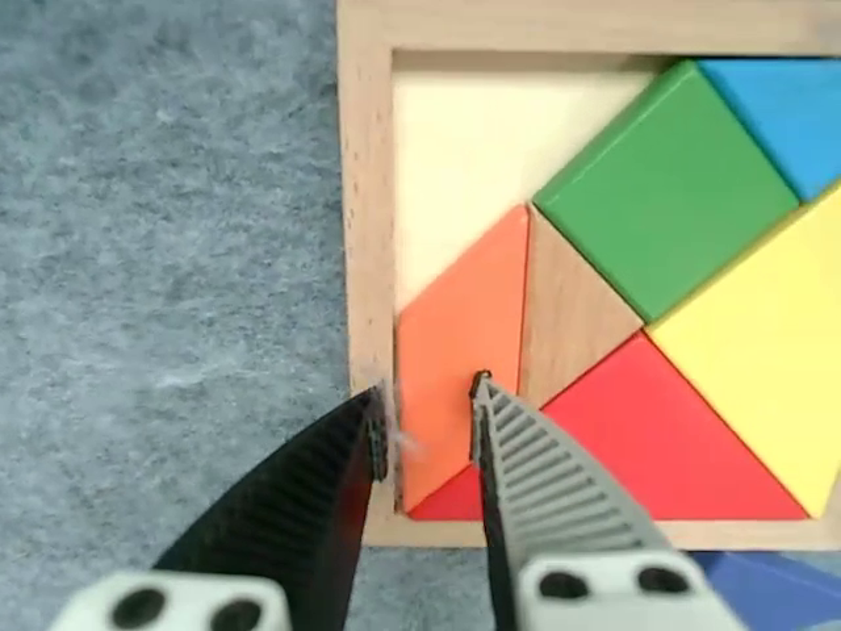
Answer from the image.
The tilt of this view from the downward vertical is 22°.
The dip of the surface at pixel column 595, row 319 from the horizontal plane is 2°.
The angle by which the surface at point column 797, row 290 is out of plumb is 88°.
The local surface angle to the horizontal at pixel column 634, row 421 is 2°.
